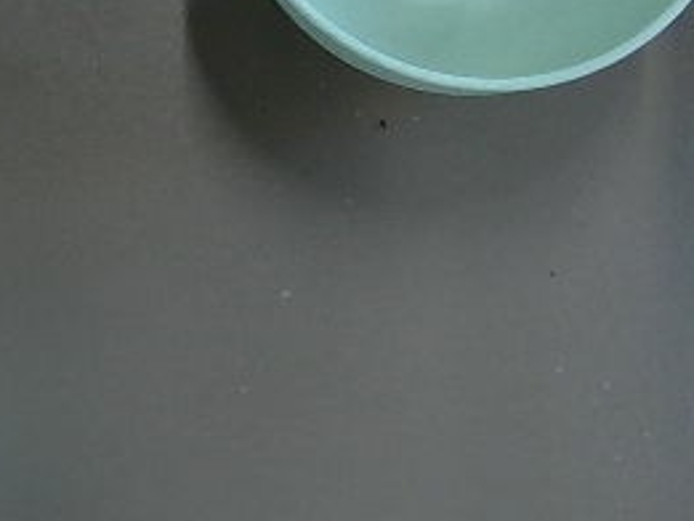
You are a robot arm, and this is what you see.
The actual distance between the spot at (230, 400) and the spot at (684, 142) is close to 6.1 in.
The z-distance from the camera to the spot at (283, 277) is 14.1 in.
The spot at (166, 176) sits 14.0 in from the camera.
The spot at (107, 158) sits 13.9 in from the camera.
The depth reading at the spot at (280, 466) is 13.8 in.
